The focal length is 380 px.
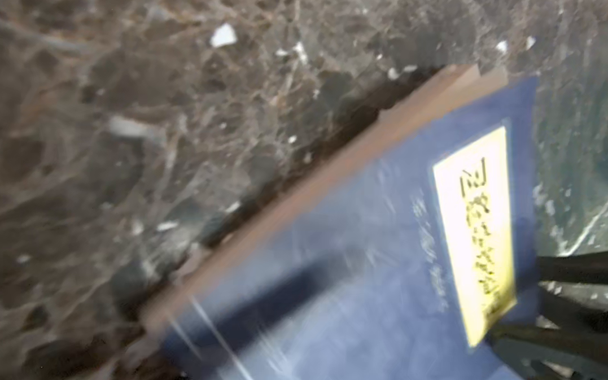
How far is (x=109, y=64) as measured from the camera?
0.272 ft

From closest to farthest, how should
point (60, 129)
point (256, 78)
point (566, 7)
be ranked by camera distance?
point (60, 129)
point (256, 78)
point (566, 7)

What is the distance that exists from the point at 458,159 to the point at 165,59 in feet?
0.31

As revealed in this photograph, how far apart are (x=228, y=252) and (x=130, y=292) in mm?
23

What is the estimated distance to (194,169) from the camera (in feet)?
0.31

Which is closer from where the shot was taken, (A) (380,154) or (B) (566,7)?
(A) (380,154)

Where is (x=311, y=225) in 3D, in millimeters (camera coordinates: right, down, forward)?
(3, 9, 111)

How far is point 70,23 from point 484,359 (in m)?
0.19

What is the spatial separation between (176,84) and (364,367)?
103 mm

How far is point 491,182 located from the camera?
0.455ft

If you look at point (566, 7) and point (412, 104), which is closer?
point (412, 104)

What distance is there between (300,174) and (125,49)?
0.05 metres

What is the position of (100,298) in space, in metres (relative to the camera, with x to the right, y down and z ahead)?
(-0.043, 0.022, 0.089)

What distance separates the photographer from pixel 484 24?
152 mm

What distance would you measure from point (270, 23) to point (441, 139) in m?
0.07

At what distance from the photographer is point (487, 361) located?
0.17 m

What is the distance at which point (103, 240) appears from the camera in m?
0.09

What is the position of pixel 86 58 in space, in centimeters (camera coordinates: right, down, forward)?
(-4.2, -2.4, 8.1)

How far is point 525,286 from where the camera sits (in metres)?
0.17

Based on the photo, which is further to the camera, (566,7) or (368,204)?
(566,7)

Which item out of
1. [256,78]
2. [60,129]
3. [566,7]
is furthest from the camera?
[566,7]

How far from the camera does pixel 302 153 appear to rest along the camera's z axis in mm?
112

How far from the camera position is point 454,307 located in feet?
0.49
